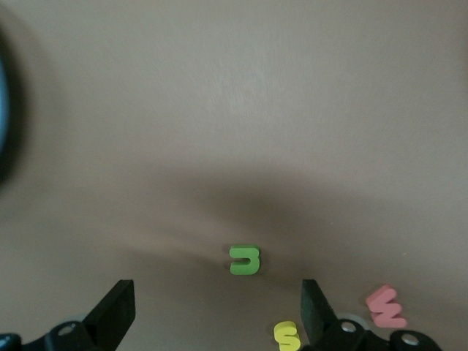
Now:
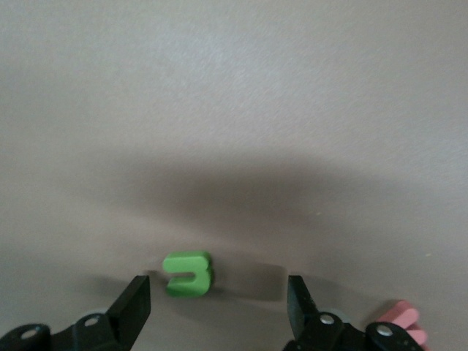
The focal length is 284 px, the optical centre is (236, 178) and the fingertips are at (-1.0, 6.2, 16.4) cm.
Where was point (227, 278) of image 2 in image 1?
[271, 263]
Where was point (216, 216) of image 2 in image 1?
[265, 222]
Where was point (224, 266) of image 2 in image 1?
[269, 255]
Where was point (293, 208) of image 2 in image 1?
[315, 220]
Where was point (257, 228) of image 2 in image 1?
[291, 231]
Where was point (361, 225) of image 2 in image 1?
[360, 232]
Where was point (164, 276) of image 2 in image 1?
[227, 260]
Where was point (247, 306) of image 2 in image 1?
[282, 282]
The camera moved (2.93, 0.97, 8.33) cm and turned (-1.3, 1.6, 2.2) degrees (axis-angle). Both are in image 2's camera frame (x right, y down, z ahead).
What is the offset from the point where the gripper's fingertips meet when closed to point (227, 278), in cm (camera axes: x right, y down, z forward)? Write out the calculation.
In image 1: (271, 263)
Lens distortion: small
Corrected for the turn = (271, 263) rotated by (1.3, -1.6, -2.2) degrees = (266, 255)
Disparity in x = 266 - 227 = 39 px
Pixels from centre = 266 - 236 = 30 px
Depth = (focal length × move right - pixels from centre × move ahead) / disparity = (284 × 2.93 - 30 × 8.33) / 39 = (832.12 - 249.9) / 39 = 582.22 / 39 = 14.9 cm
Right of the camera = (x - centre x) × depth / focal length = (227 - 236) × 14.9 / 284 = -0.5 cm
Down from the camera = (y - centre y) × depth / focal length = (278 - 178) × 14.9 / 284 = 5.2 cm
Offset = (right, down, depth) - fingertips = (-0.5, 5.2, 14.9) - (-1.0, 6.2, 16.4) = (0.5, -1.0, -1.5) cm
Between the fingers? maybe
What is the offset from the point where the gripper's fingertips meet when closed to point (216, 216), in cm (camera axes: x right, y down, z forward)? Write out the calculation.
In image 1: (265, 222)
Lens distortion: small
Corrected for the turn = (265, 222) rotated by (1.3, -1.6, -2.2) degrees = (258, 214)
Disparity in x = 258 - 216 = 42 px
Pixels from centre = 258 - 236 = 22 px
Depth = (focal length × move right - pixels from centre × move ahead) / disparity = (284 × 2.93 - 22 × 8.33) / 42 = (832.12 - 183.26) / 42 = 648.86 / 42 = 15.4 cm
Right of the camera = (x - centre x) × depth / focal length = (216 - 236) × 15.4 / 284 = -1.1 cm
Down from the camera = (y - centre y) × depth / focal length = (216 - 178) × 15.4 / 284 = 2.1 cm
Offset = (right, down, depth) - fingertips = (-1.1, 2.1, 15.4) - (-1.0, 6.2, 16.4) = (-0.1, -4.1, -1.0) cm
Between the fingers? no
